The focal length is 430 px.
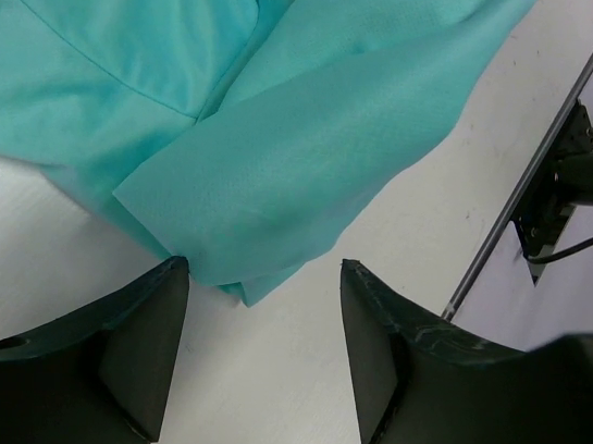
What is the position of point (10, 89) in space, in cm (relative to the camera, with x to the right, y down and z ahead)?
(-12.7, -5.9, 18.2)

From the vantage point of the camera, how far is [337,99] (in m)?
0.159

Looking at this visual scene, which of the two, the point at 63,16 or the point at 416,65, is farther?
the point at 63,16

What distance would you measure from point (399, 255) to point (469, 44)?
23.5cm

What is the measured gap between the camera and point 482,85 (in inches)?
16.69

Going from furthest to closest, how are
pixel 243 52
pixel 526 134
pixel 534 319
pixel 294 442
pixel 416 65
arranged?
pixel 534 319, pixel 526 134, pixel 294 442, pixel 243 52, pixel 416 65

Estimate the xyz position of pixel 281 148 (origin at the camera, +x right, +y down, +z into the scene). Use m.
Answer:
(-0.006, -0.027, 0.158)

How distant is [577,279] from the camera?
1.992 feet

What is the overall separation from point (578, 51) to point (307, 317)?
0.499m

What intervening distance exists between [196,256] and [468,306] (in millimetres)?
353

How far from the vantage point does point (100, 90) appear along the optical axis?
0.202m

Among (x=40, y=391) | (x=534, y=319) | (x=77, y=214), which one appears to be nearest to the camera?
(x=40, y=391)

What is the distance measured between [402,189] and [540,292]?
296mm

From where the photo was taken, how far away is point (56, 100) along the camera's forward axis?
18.8 cm

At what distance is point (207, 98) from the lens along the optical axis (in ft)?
0.799

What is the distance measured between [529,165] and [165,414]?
1.506 ft

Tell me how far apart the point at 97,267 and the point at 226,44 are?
0.480ft

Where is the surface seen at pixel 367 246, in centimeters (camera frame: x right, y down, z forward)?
(5.7, 2.0, 34.9)

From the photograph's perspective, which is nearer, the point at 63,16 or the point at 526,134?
the point at 63,16

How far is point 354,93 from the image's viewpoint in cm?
15.8

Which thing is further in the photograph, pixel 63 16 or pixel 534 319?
pixel 534 319

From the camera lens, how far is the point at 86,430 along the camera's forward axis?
7.2cm

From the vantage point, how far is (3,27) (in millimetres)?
178
